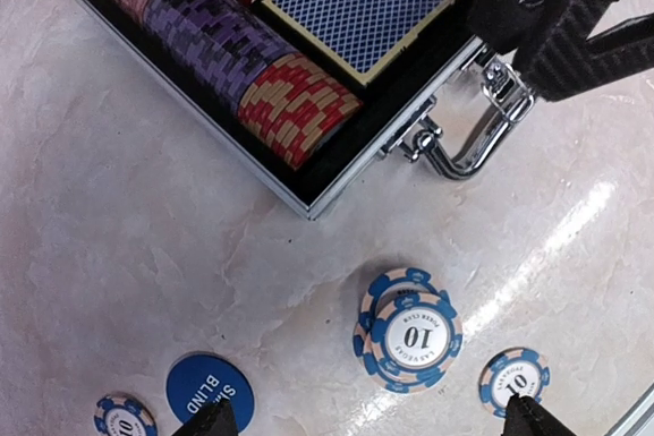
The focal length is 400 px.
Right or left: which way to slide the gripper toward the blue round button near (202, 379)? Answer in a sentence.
To reach the blue round button near (202, 379), the hand has to go left.

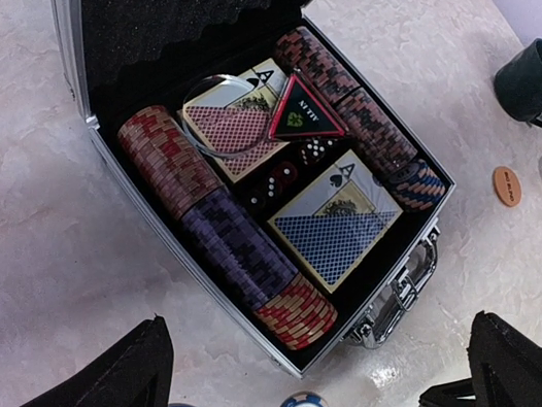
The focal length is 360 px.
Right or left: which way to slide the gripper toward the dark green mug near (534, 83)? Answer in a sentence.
To reach the dark green mug near (534, 83), the hand has to go right.

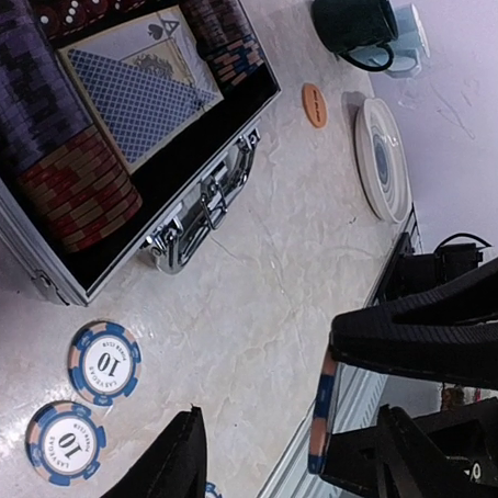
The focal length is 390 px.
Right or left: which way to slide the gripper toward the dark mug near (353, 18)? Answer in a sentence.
To reach the dark mug near (353, 18), the hand has to go right.

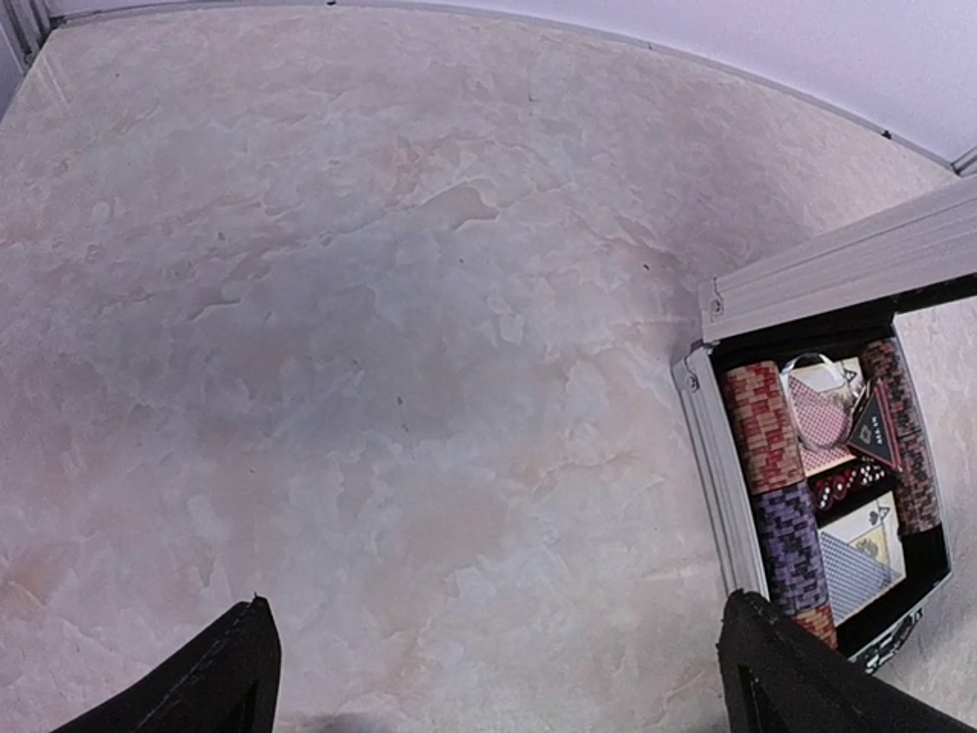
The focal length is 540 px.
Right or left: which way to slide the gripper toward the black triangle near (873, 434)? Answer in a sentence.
To reach the black triangle near (873, 434), the hand has to go right.

